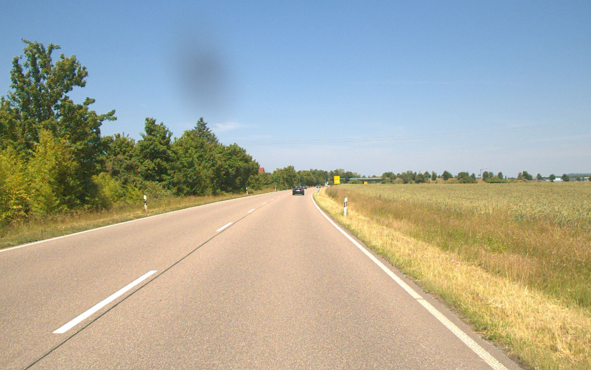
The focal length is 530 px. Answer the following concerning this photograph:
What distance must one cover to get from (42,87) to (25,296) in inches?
846

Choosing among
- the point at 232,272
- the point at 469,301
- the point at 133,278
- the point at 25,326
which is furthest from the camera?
the point at 232,272

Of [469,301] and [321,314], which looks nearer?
[321,314]

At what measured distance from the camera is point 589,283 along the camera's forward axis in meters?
7.89

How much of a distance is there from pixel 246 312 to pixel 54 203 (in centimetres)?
1905

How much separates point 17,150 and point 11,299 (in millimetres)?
19504

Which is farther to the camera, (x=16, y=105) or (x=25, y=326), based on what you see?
(x=16, y=105)

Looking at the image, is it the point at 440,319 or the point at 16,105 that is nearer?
the point at 440,319

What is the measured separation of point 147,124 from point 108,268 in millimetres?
39987

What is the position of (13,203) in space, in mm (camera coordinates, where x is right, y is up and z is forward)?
(-11894, -720, 22430)

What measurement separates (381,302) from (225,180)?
227 ft

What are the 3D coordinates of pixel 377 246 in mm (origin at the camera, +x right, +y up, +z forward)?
(2035, -1441, 13052)

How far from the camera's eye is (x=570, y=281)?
832 centimetres

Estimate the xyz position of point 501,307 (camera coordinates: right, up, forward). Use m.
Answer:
(2.60, -1.47, 6.65)

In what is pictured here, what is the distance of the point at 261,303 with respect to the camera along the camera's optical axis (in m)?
6.88

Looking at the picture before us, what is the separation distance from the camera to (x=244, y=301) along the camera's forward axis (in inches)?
279

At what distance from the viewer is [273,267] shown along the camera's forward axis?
9811 mm

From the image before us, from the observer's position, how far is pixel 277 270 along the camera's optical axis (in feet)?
31.7

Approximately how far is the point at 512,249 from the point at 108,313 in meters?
9.68

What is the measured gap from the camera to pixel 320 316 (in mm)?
6096

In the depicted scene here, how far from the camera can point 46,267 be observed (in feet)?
31.4

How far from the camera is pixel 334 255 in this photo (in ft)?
38.2

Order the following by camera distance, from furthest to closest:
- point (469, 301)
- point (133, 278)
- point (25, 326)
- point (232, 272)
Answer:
point (232, 272)
point (133, 278)
point (469, 301)
point (25, 326)
